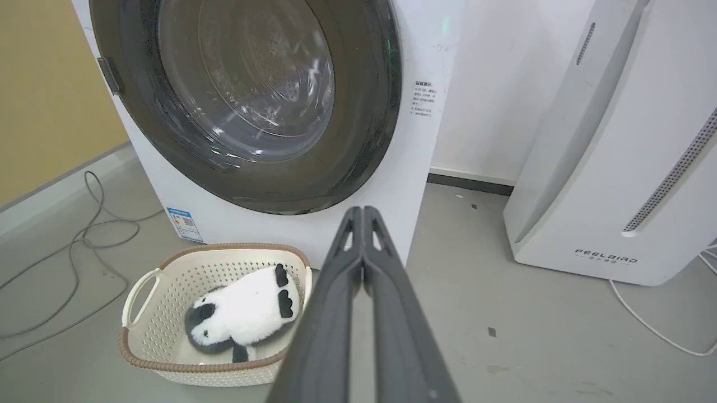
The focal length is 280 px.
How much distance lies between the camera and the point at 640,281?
679mm

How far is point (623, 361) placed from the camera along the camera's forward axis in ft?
1.821

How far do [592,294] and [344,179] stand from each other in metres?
0.725

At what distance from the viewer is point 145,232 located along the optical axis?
2.649ft

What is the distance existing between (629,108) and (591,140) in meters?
0.080

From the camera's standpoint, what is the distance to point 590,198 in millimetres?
568

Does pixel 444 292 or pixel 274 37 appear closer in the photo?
pixel 274 37

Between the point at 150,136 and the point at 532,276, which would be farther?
the point at 532,276

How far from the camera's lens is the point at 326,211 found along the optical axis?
1.804 ft

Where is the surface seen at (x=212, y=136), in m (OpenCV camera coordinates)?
(-0.274, -0.115, 0.518)

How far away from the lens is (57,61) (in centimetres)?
81.3

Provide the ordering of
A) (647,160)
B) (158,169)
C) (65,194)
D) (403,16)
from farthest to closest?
(65,194), (158,169), (647,160), (403,16)

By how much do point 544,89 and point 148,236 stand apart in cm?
122.1

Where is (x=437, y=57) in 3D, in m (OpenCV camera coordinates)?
(0.100, -0.176, 0.345)

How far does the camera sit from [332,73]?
0.406m

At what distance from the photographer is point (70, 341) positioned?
547 mm

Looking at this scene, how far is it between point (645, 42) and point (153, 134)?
83.3 cm

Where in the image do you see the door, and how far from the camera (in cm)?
[358, 139], 40.1 cm
